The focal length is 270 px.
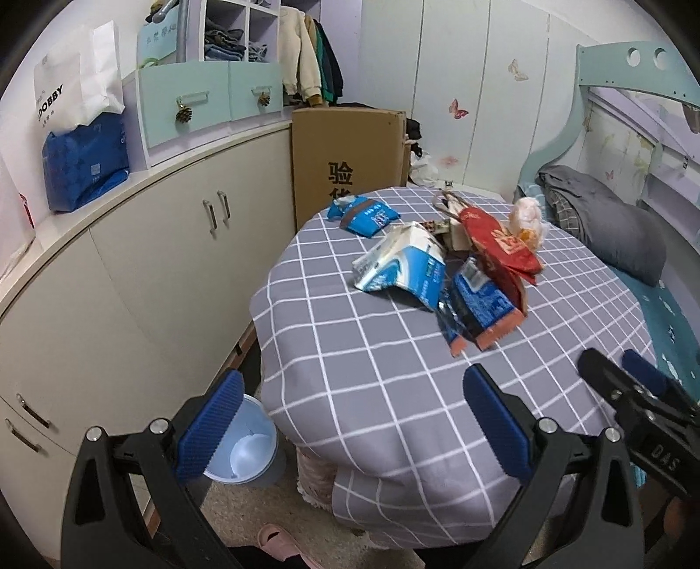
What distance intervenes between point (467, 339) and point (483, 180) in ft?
5.553

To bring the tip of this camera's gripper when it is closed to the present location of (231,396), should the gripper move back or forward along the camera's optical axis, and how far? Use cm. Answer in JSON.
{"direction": "back", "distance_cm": 3.1}

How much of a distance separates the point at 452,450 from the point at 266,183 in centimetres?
104.5

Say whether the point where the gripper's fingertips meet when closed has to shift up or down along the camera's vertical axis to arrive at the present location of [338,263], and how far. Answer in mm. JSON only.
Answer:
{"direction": "up", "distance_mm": 67}

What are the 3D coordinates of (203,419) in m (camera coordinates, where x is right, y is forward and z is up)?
(-0.052, 0.076, -0.045)

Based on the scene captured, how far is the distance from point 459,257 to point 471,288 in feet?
0.319

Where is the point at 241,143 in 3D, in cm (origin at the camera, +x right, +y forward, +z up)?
(-36.1, 72.9, 48.7)

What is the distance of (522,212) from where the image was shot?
0.259 metres

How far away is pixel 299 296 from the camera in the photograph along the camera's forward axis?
0.260 meters

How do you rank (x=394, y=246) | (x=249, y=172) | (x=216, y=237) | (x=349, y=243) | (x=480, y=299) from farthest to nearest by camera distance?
1. (x=249, y=172)
2. (x=216, y=237)
3. (x=349, y=243)
4. (x=394, y=246)
5. (x=480, y=299)

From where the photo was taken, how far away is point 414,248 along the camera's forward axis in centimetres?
27.4

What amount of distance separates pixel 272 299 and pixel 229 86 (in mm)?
889

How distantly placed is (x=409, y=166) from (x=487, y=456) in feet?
4.933

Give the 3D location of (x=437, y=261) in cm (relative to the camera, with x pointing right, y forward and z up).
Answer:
(9.1, 27.5, 3.3)

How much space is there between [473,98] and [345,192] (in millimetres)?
1070

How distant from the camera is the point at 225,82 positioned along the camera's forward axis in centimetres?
62.7

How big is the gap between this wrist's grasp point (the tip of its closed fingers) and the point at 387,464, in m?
0.081

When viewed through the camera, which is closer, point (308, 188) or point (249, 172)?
point (249, 172)

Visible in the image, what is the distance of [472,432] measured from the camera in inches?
6.25

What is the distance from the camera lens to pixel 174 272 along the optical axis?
0.600 m

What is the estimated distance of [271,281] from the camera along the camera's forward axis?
282 millimetres

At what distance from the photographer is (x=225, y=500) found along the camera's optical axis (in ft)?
1.919

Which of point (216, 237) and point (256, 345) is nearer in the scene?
point (216, 237)

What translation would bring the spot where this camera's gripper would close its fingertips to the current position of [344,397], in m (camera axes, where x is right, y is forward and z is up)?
(-0.005, 0.052, -0.041)

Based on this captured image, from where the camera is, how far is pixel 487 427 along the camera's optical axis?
0.085 m

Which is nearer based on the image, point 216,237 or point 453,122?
point 216,237

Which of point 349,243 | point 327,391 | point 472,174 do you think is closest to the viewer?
point 327,391
